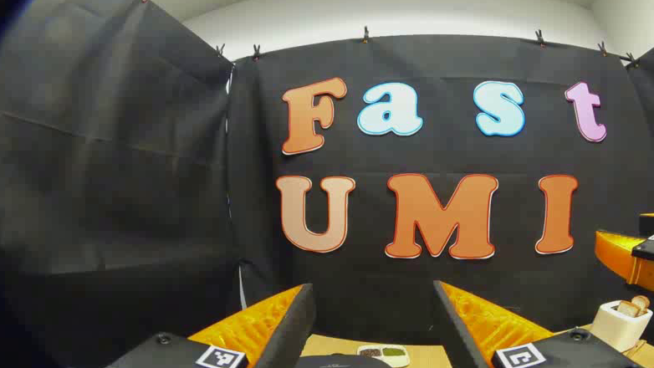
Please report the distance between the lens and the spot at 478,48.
78.9 centimetres
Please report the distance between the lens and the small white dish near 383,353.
68.2 centimetres
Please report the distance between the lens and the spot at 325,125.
99.2 centimetres
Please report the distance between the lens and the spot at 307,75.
109.5 centimetres
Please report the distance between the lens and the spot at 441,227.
74.8 centimetres
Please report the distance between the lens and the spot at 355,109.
95.8 centimetres
